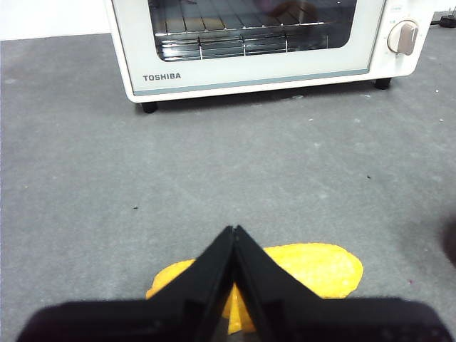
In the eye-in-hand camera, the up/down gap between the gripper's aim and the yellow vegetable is 52 mm down.
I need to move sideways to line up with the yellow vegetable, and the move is 54 mm right.
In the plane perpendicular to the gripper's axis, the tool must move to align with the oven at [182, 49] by 57 mm left and 72 mm up.
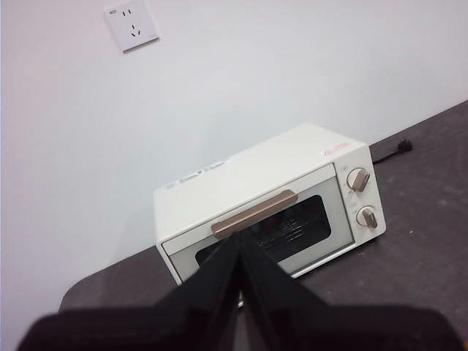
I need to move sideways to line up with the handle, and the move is 10 mm right.
